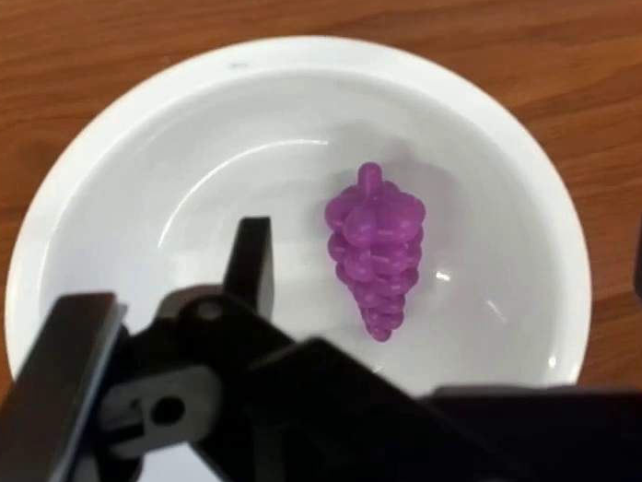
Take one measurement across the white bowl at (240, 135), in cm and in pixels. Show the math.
Physical size ≈ 18.7 cm
Edges: (35, 196), (581, 227)
Size in pixels = sqrt((581 - 35)^2 + (227 - 196)^2) = 547 px
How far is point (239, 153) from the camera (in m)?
0.284
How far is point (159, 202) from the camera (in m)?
0.277
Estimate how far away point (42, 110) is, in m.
0.281
